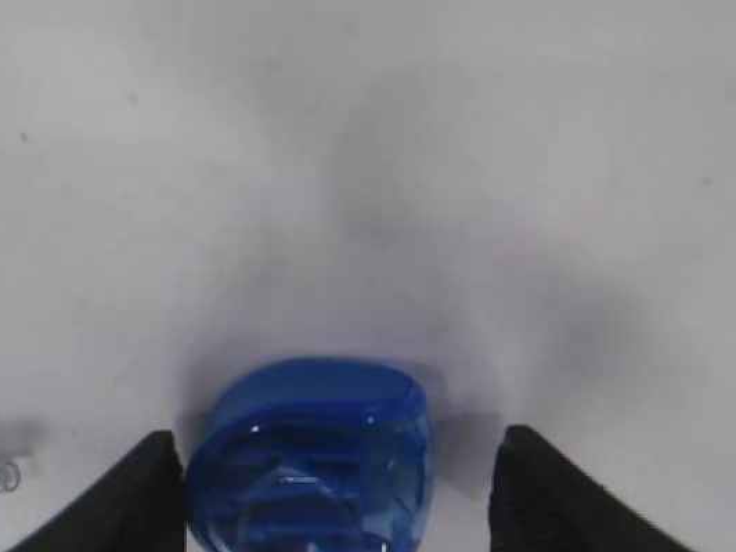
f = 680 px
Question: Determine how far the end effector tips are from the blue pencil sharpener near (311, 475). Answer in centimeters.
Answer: I'd put it at 1.3 cm.

